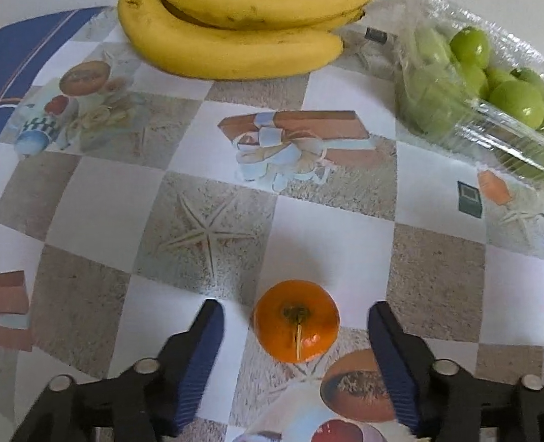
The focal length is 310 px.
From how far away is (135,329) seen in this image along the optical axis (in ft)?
0.469

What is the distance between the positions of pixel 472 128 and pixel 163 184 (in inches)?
7.64

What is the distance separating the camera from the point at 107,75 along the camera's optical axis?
0.680ft

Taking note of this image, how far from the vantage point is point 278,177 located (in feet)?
0.577

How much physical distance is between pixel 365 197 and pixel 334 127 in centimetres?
5.3

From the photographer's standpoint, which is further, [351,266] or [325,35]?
[325,35]

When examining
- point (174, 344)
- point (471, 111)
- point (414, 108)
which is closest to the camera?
point (174, 344)

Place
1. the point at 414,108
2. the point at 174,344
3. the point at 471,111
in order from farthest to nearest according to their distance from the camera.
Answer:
1. the point at 414,108
2. the point at 471,111
3. the point at 174,344

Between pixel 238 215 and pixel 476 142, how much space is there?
0.533 feet

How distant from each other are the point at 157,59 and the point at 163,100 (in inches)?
1.26

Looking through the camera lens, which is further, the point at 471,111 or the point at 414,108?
the point at 414,108

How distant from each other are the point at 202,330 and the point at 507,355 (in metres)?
0.181

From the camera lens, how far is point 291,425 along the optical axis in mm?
129

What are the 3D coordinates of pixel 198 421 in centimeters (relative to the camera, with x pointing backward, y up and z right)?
(-12.8, -9.8, -3.8)

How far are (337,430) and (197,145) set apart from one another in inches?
6.98

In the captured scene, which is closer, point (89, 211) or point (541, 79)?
point (89, 211)

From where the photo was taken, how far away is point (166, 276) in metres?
0.154

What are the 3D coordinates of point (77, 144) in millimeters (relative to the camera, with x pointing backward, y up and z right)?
(-182, 53, -136)

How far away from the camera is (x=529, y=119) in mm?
156

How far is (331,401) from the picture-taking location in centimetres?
13.4

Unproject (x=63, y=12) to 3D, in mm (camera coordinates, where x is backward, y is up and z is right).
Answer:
(-259, 257, -266)

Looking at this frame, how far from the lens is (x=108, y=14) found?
0.246 metres

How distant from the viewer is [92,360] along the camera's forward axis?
0.135 m
